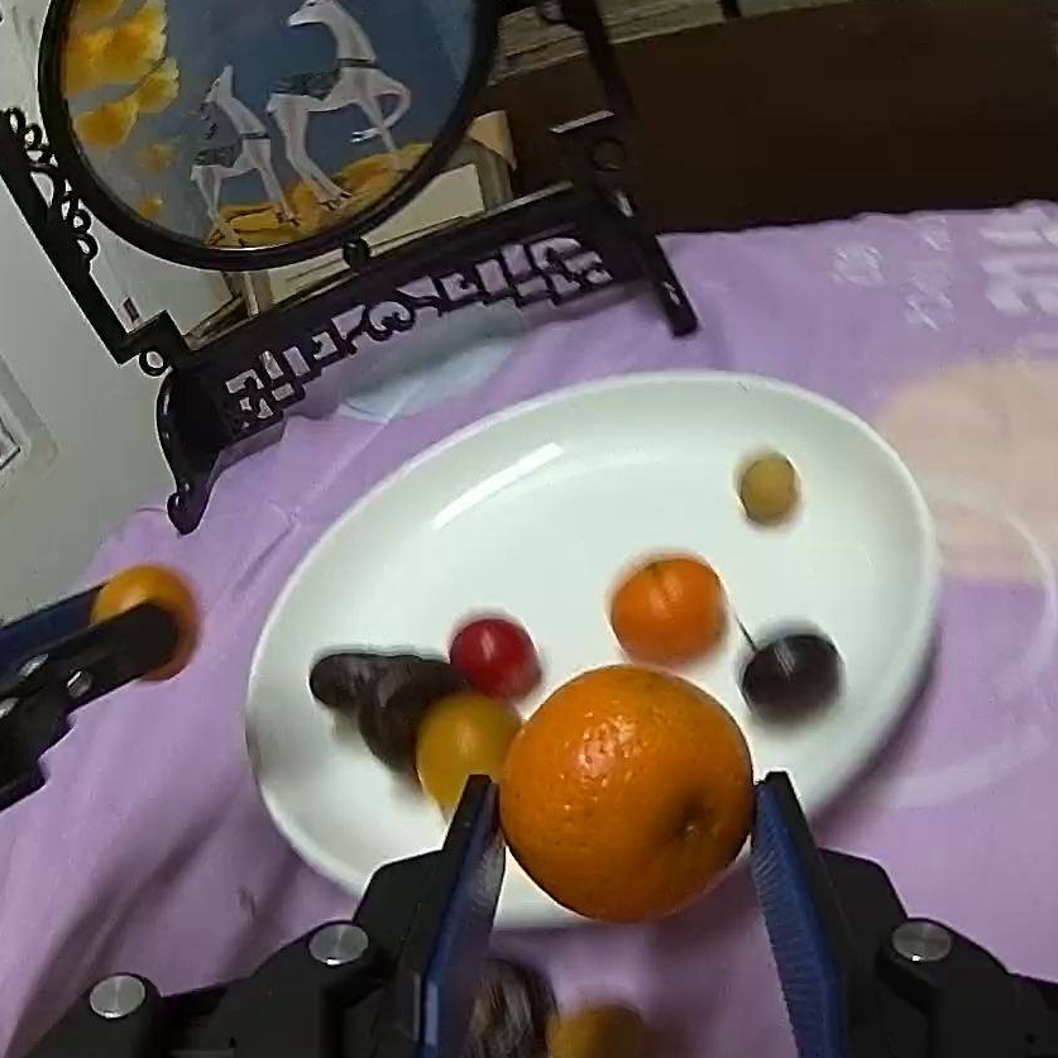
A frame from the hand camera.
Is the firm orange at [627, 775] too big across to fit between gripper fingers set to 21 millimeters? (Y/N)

Y

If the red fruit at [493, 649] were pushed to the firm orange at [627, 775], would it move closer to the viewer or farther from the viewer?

closer

